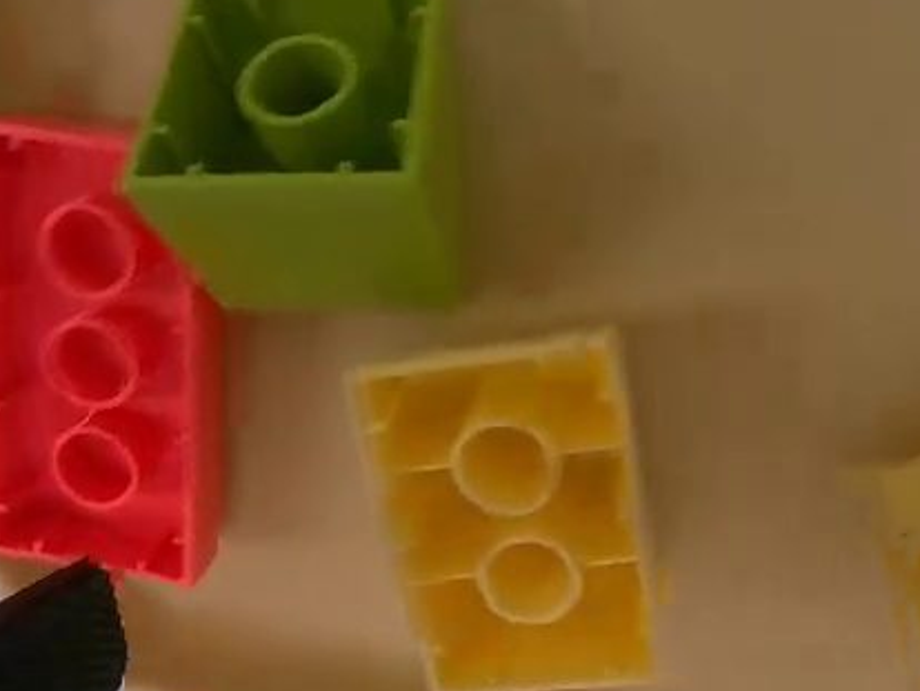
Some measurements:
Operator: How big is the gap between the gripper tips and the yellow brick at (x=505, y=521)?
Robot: Estimated at 0.020 m.
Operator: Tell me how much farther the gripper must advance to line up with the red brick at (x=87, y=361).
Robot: About 0.039 m, forward only.
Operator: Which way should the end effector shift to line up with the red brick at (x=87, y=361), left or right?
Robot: Looks like left.
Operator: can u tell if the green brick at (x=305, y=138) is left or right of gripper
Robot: For the green brick at (x=305, y=138), it's left.
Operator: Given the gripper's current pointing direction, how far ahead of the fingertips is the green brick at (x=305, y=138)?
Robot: Approximately 0.026 m.
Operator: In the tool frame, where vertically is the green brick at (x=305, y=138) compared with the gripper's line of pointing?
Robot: Looks like 0.045 m up.
